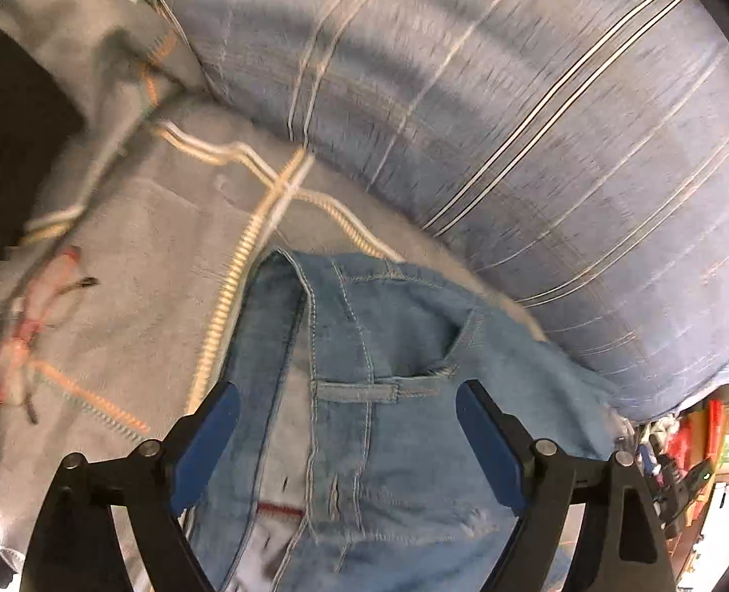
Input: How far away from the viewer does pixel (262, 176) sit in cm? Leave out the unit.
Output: 20.6
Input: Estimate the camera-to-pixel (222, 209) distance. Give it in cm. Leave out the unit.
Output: 18.2
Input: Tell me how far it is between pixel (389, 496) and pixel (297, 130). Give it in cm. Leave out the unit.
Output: 27.8
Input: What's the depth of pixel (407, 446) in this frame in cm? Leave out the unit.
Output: 18.4
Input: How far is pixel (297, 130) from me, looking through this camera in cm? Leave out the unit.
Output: 22.0
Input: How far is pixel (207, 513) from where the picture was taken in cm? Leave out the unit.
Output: 12.9
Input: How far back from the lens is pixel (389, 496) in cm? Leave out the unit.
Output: 17.1
